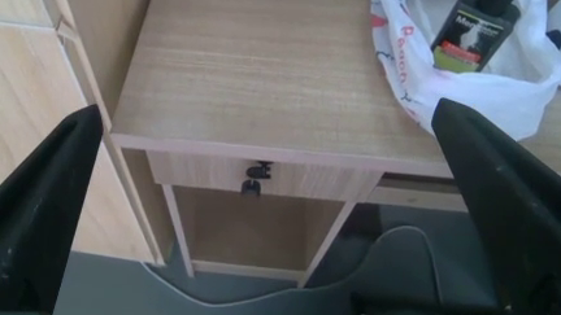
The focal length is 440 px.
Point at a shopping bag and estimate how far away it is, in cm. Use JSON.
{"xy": [417, 78], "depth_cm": 42.7}
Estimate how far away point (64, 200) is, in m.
0.102
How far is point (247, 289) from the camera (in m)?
1.063
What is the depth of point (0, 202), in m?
0.091
